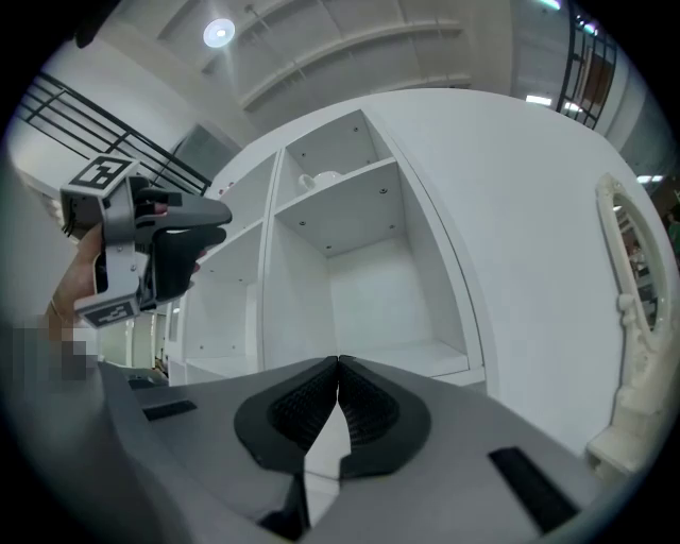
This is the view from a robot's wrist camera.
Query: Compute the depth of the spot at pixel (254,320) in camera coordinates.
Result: 59 cm
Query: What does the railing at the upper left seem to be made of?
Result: The railing seems to be made of metal.
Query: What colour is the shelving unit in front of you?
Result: White.
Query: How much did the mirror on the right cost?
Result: I can't tell the mirror's price from a photo.
